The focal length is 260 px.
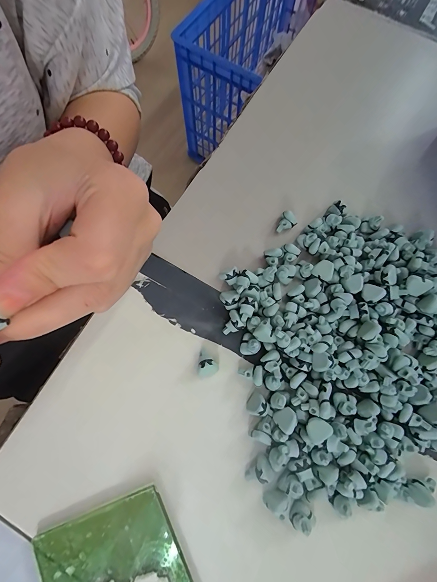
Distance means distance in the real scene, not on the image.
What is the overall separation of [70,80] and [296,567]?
35.1 centimetres

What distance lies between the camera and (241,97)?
71.9 centimetres

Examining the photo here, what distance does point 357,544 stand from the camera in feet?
0.443

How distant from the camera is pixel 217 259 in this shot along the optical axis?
174 millimetres

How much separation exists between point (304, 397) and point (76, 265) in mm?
127

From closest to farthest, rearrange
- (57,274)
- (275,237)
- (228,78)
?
(57,274) < (275,237) < (228,78)

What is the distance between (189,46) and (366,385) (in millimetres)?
891

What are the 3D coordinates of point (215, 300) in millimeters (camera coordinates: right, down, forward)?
(-2, 6, 167)

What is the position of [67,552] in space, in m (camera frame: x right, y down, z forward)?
(-0.075, 0.129, 0.130)

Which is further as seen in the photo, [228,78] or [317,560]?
[228,78]

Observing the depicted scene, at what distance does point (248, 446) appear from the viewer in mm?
146

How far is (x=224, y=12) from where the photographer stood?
2.607 ft

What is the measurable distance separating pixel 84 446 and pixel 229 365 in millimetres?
92

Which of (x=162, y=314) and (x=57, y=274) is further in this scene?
(x=162, y=314)

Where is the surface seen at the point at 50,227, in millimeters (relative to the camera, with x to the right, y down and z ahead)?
(-73, -28, 115)

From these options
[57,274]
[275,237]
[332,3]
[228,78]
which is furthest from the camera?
[228,78]

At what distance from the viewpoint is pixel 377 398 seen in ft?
0.478

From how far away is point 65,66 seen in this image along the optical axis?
199mm

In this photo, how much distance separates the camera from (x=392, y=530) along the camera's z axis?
0.447ft

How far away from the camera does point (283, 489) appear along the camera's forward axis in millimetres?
139

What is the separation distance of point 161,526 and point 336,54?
1.176 feet

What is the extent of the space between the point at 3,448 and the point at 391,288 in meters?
0.238

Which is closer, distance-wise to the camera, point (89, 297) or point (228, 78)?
point (89, 297)
